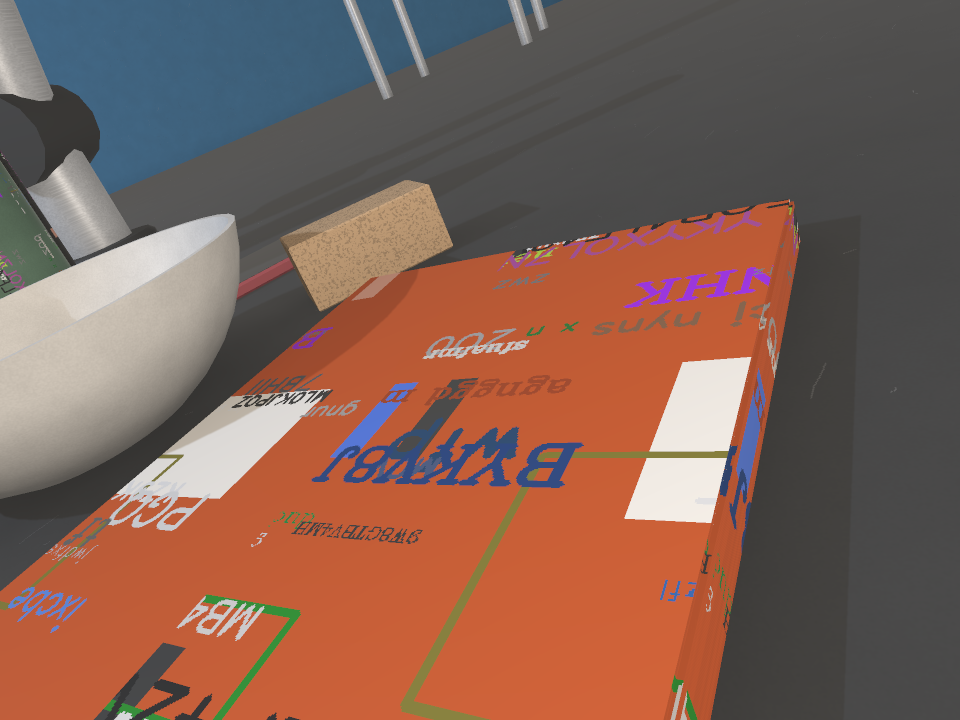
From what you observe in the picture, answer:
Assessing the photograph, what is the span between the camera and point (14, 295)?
0.348 metres

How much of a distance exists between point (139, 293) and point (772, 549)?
200 mm

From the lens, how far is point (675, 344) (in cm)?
15.9

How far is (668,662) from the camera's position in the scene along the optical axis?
9.0cm

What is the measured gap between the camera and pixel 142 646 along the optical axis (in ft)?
0.436

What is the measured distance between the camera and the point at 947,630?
95 mm

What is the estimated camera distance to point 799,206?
0.784 ft

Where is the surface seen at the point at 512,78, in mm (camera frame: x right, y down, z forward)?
(48, -418, 1018)

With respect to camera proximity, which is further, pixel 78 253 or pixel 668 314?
pixel 78 253

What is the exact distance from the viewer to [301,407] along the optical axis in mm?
206

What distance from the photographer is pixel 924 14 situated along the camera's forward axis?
0.422 metres

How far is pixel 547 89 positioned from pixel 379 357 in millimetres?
630

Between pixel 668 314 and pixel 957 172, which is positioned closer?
pixel 668 314

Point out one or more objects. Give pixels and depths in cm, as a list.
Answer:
- box (367, 242): 33.3 cm

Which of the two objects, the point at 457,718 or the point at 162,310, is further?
the point at 162,310

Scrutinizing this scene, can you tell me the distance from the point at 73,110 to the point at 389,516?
0.653 meters

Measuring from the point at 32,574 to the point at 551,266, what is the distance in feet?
0.569

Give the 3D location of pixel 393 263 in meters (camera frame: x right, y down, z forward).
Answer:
(-0.043, -0.048, 0.341)
